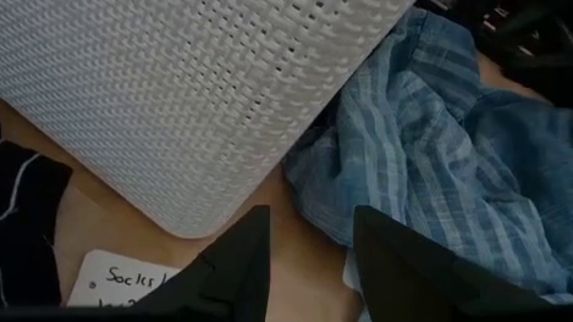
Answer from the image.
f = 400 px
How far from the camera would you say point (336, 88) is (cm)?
12.4 cm
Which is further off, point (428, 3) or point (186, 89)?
point (428, 3)
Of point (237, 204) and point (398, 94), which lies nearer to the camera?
point (237, 204)
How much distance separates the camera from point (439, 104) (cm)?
31.6 cm
